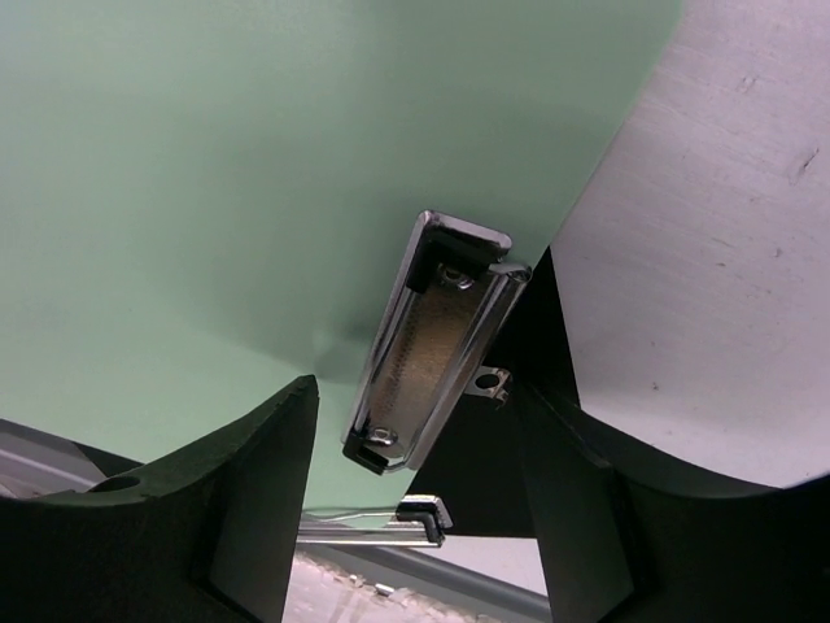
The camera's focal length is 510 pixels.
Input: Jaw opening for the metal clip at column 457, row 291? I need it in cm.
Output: I'd put it at 2.9 centimetres.
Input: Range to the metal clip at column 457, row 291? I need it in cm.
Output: The metal clip at column 457, row 291 sits about 12.3 centimetres away.
